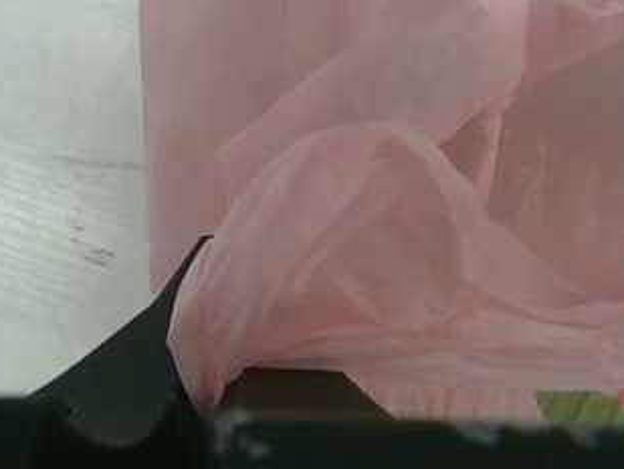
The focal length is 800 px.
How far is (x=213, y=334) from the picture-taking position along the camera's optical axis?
100 mm

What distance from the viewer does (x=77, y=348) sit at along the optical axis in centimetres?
28.5

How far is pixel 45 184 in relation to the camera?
0.883ft

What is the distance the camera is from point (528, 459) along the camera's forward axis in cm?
3.5

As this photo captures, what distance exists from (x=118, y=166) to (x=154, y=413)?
0.207 metres

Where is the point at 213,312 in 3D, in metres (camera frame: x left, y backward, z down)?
(0.013, -0.108, 0.010)

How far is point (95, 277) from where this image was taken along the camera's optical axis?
0.279 m

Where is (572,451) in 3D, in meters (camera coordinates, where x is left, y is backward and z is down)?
(-0.011, -0.035, 0.009)

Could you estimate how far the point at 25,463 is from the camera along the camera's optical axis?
0.034 metres

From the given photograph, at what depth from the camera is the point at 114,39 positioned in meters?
0.261

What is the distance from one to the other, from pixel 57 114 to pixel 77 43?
0.082 ft

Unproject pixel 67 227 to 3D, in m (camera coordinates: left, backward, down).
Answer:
(0.086, -0.274, -0.003)

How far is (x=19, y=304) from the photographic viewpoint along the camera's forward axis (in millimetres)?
278

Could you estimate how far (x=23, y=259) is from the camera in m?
0.274
